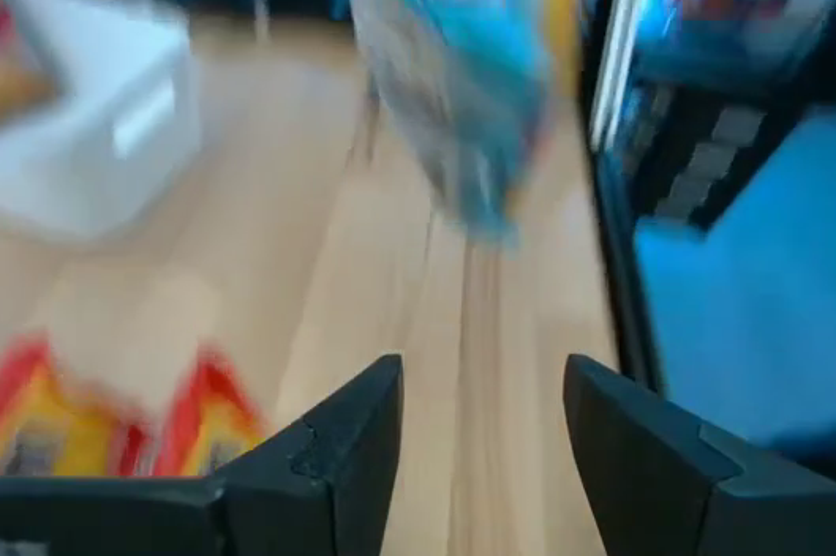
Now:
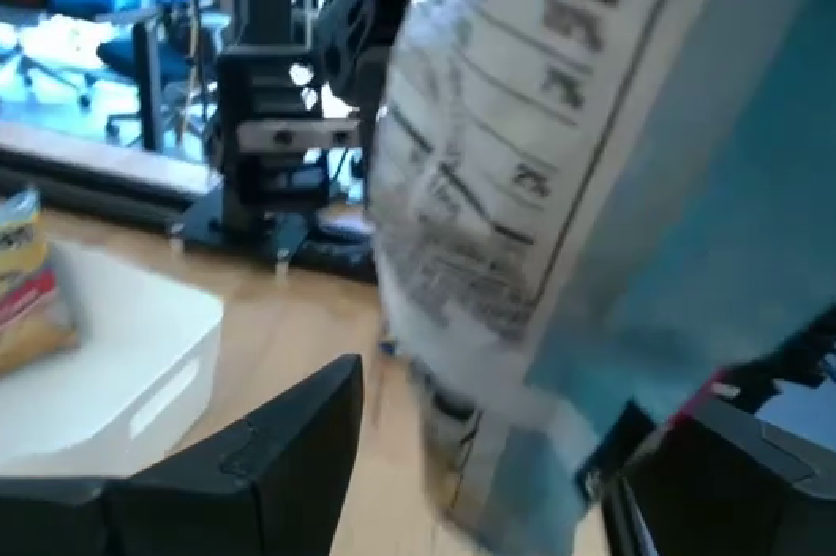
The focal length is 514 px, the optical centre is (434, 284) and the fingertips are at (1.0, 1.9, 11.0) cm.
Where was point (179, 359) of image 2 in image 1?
[146, 69]
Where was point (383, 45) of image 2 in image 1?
out of view
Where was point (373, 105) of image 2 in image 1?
out of view
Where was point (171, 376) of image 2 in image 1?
[146, 91]
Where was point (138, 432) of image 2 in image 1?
[125, 148]
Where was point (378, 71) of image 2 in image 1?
out of view
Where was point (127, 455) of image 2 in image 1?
[121, 178]
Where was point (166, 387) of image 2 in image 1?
[144, 100]
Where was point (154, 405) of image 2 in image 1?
[134, 116]
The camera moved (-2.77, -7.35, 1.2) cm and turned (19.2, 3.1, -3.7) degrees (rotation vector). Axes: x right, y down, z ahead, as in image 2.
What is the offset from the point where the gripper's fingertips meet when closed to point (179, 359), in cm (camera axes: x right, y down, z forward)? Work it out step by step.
Same point in image 1: (146, 69)
Lens distortion: small
Corrected for the turn = (146, 69) rotated by (-19.2, -3.1, 3.7) degrees = (143, 232)
Parallax in y = 232 - 359 = -127 px
Pixels from centre = 232 - 284 = -52 px
Depth = (focal length · move down - pixels from centre · move ahead) / parallax = (514 · (-7.35) - (-52) · 1.2) / (-127) = (-3777.9 - (-62.4)) / (-127) = -3715.5 / (-127) = 29.3 cm
Right of the camera ≈ -14.7 cm
Down from the camera ≈ 4.3 cm
Offset = (right, down, depth) - fingertips = (-14.7, 4.3, 29.3) - (1.0, 1.9, 11.0) = (-15.7, 2.4, 18.3) cm
Would closing now pinch that exact spot? no
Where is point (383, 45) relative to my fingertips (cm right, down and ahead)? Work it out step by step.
Same point in image 1: out of view, so can't triangulate
Depth ≈ 28.6 cm
Right of the camera ≈ -2.9 cm
Down from the camera ≈ -13.5 cm
Offset = (right, down, depth) - fingertips = (-2.9, -13.5, 28.6) - (1.0, 1.9, 11.0) = (-3.9, -15.4, 17.6) cm
Would closing now pinch that exact spot? no
